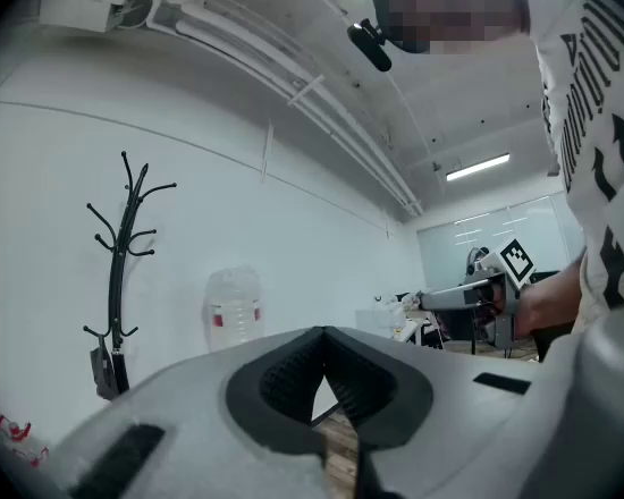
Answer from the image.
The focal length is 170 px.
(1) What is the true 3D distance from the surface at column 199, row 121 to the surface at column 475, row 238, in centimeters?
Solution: 434.8 cm.
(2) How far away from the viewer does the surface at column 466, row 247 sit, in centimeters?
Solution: 259.9 cm.
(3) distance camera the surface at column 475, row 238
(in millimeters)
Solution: 2489 mm.
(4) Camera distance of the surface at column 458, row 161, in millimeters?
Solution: 2338 mm.
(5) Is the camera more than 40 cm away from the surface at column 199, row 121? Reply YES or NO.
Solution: YES.
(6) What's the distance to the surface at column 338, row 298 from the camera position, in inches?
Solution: 64.0 in.
